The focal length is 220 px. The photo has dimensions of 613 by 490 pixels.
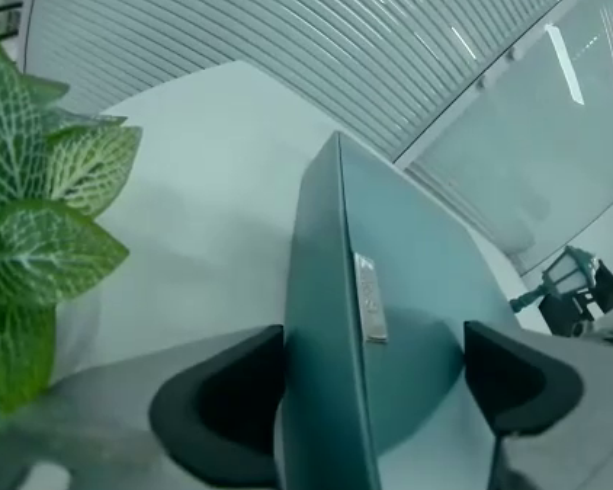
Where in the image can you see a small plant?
(6, 230)

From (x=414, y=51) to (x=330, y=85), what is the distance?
175mm

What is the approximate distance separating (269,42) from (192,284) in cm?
42.1

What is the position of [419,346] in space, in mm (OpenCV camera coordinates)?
(39, 39, 71)

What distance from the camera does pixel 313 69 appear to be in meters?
0.33

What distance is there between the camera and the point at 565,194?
40.5 cm

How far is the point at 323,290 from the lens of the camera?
0.09 m

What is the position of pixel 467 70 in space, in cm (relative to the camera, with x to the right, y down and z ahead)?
(29.6, -34.5, 26.8)

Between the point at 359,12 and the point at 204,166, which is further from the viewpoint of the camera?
the point at 359,12

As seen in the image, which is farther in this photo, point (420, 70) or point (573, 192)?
point (573, 192)

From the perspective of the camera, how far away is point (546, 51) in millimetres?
166

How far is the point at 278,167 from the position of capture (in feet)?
0.62

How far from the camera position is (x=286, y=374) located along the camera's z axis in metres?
0.09

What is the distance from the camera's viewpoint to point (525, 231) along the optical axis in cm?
55.4

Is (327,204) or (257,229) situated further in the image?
(257,229)

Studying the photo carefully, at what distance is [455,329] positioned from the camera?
0.287ft

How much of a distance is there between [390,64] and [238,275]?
1.418 feet

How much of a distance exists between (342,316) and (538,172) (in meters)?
0.75
